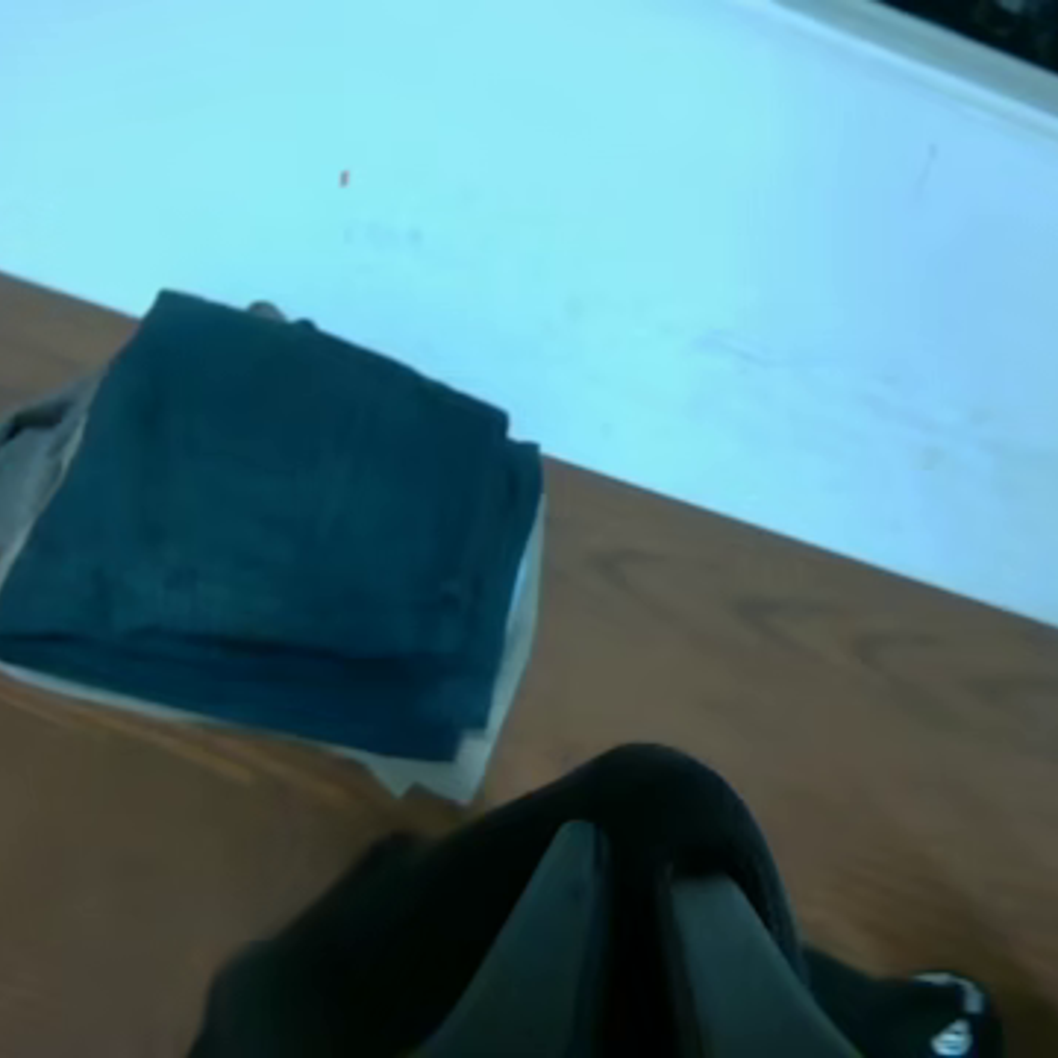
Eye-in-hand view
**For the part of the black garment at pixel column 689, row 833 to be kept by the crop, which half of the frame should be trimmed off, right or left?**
Left.

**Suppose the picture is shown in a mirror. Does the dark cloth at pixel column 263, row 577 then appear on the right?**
Yes.

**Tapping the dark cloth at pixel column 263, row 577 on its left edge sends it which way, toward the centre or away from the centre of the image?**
Toward the centre.

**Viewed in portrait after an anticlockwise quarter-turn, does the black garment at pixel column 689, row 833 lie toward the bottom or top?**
Top.

